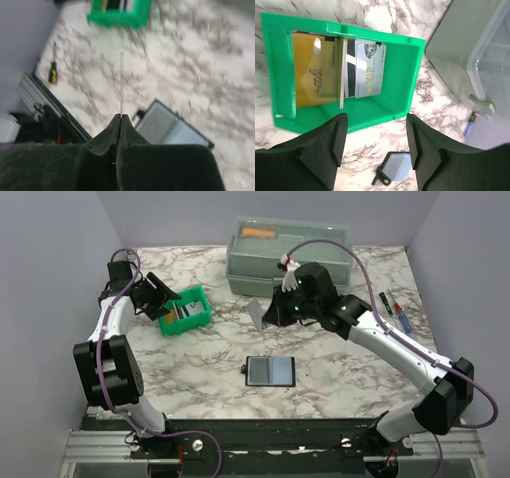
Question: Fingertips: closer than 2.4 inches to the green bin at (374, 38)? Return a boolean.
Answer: false

